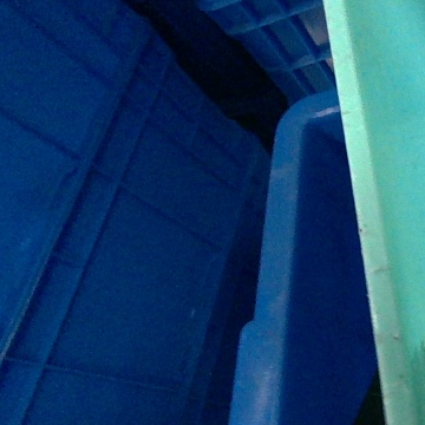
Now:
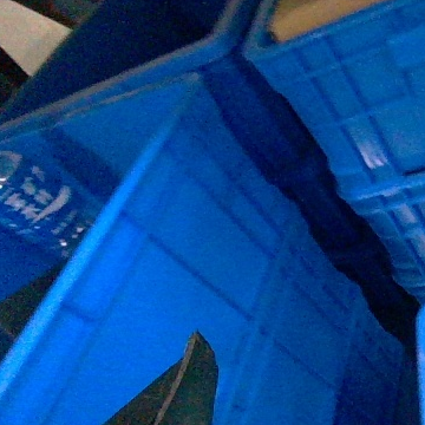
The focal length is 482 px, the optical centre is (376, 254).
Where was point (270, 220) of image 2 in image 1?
[113, 40]
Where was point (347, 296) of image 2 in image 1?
[242, 151]
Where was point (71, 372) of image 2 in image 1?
out of view
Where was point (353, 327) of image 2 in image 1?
[251, 187]
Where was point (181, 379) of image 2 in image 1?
on the gripper
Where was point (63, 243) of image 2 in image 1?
out of view
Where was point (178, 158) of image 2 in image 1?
out of view
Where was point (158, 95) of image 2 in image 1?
out of view
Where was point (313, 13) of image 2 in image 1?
out of view
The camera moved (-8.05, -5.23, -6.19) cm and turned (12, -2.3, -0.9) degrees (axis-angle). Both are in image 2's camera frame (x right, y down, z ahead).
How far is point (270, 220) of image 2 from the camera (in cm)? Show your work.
Same point in image 1: (113, 40)
Lens distortion: small
With the camera's turn undone = (113, 40) rotated by (-12, 2.3, 0.9) degrees = (156, 151)
Parallax in x = 156 - 270 = -114 px
Pixels from centre = 156 - 376 = -220 px
Depth = (focal length * move right - pixels from centre * move ahead) / parallax = (482 * (-8.05) - (-220) * (-6.19)) / (-114) = (-3880.1 - 1361.8) / (-114) = -5241.9 / (-114) = 46.0 cm
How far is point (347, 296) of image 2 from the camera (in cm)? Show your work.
Same point in image 1: (242, 151)
Lens distortion: small
With the camera's turn undone = (242, 151) rotated by (-12, 2.3, 0.9) degrees = (266, 252)
Parallax in x = 266 - 347 = -81 px
Pixels from centre = 266 - 376 = -110 px
Depth = (focal length * move right - pixels from centre * move ahead) / parallax = (482 * (-8.05) - (-110) * (-6.19)) / (-81) = (-3880.1 - 680.9) / (-81) = -4561 / (-81) = 56.3 cm
